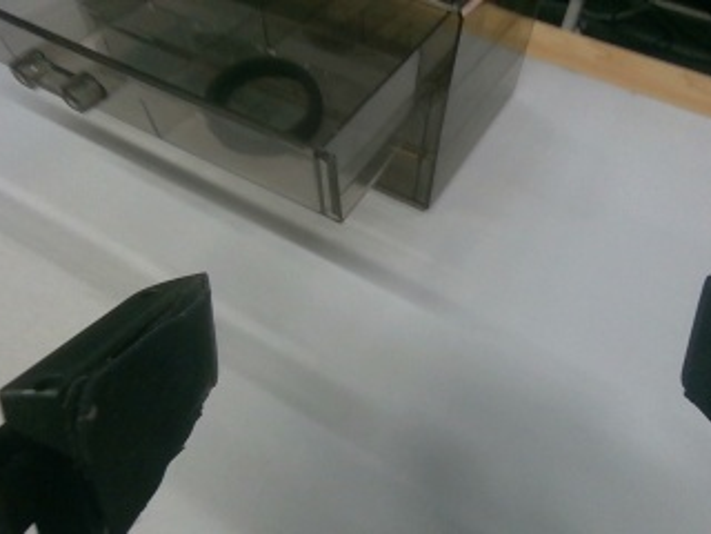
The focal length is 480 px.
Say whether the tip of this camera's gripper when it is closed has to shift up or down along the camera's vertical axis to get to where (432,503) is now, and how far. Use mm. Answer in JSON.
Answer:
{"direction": "down", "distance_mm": 79}

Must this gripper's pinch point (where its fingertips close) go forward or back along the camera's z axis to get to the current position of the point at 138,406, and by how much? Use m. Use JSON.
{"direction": "back", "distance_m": 0.043}

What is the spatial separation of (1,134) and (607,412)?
342 mm

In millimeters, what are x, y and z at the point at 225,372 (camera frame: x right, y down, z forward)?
(-52, 43, 202)

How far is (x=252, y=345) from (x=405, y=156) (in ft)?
0.370

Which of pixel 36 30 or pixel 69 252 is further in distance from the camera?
pixel 69 252

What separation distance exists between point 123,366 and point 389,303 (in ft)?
0.535

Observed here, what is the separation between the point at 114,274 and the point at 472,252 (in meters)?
0.168

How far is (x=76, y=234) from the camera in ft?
0.798

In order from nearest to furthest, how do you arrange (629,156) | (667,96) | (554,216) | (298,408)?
(298,408)
(554,216)
(629,156)
(667,96)

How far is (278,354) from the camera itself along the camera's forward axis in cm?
20.6

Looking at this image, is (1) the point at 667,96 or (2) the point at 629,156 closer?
(2) the point at 629,156

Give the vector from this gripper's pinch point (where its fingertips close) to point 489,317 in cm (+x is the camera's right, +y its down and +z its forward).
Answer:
(4.3, 1.6, 10.6)

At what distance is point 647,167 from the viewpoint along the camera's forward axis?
276 millimetres

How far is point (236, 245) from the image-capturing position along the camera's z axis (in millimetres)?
240

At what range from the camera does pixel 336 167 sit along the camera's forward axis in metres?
0.145

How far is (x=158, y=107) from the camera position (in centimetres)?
16.6

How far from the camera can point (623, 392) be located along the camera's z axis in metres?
0.195

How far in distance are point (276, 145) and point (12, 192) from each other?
7.45 inches

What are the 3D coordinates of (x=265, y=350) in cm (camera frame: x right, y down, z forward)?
(-3.7, 3.5, 20.7)

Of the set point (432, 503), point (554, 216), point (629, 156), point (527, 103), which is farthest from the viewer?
point (527, 103)

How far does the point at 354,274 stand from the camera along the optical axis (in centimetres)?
23.0

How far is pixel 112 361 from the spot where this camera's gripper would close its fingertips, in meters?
0.069

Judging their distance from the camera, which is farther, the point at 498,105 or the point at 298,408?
the point at 498,105

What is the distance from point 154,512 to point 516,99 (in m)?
0.301

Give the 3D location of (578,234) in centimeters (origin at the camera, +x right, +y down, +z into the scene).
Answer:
(11.8, -1.7, 24.5)

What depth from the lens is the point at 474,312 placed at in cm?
21.8
